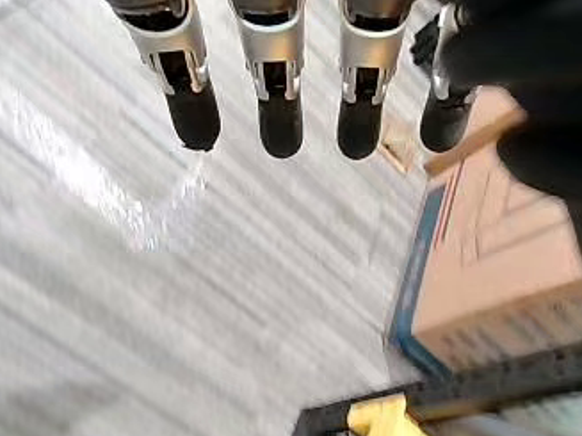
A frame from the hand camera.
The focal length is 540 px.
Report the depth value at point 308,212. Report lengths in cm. Approximately 93.8 cm.
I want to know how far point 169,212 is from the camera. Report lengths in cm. Approximately 77.3 cm.
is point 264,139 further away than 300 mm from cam No.
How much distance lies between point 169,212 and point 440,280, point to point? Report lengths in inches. Approximately 18.0 in.
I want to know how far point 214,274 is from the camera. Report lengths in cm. Approximately 77.1 cm.
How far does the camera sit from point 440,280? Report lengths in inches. Approximately 35.5 in.
